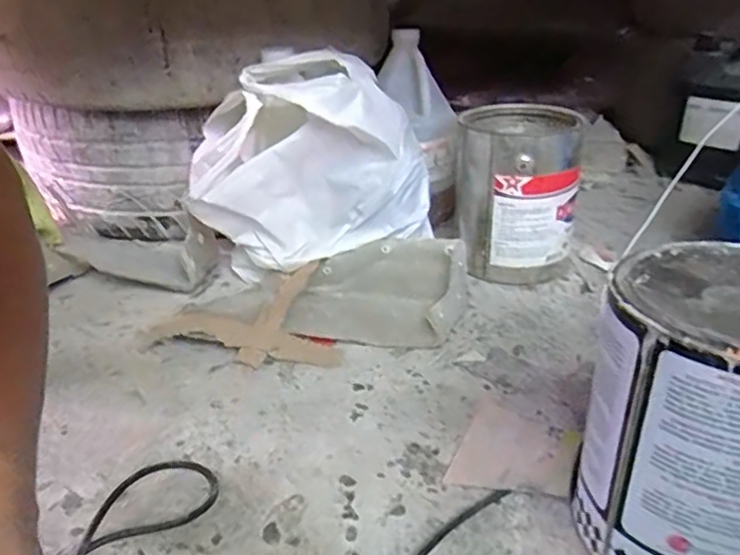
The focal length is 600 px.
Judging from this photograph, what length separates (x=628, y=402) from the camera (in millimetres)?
389

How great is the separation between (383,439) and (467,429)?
0.080 meters

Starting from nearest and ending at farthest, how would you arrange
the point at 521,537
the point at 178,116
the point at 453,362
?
the point at 521,537 < the point at 453,362 < the point at 178,116

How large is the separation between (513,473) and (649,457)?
0.155 m

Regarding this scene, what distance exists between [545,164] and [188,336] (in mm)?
476

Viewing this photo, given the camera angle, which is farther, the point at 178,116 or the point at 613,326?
the point at 178,116

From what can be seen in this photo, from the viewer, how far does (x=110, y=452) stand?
0.553 meters

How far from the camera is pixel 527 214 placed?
77.1 cm

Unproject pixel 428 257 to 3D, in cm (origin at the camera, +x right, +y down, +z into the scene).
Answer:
(7.2, -2.5, 75.3)

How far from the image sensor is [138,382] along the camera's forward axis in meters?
0.644

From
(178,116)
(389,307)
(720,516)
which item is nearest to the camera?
(720,516)

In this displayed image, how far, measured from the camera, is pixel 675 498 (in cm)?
37.2

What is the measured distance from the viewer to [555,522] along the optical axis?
1.557ft

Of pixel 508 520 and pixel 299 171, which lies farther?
pixel 299 171

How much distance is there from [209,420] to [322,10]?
1.894 feet

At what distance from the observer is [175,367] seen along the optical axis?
2.188 ft

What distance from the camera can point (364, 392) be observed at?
62.5 cm

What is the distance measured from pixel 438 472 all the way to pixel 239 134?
17.05 inches

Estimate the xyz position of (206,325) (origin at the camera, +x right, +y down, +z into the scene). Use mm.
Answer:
(-188, 55, 695)

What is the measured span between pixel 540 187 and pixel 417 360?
27.5cm

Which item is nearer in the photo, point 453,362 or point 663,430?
point 663,430

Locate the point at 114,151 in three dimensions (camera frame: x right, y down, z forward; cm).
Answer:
(-36.8, -18.1, 87.2)

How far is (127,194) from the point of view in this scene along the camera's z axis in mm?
904
